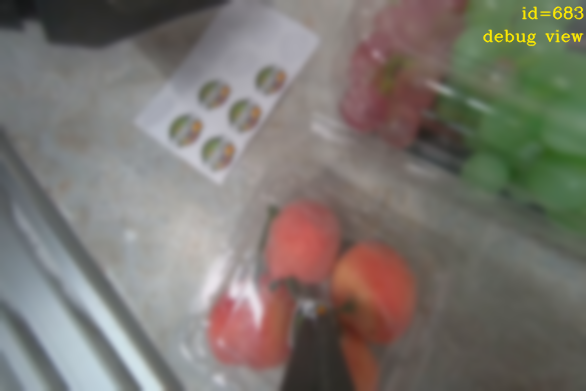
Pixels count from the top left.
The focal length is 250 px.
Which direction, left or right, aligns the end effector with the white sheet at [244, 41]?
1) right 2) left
2
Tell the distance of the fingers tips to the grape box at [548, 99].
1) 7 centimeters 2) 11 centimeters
2
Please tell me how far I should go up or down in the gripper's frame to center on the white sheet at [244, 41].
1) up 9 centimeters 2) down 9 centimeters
1
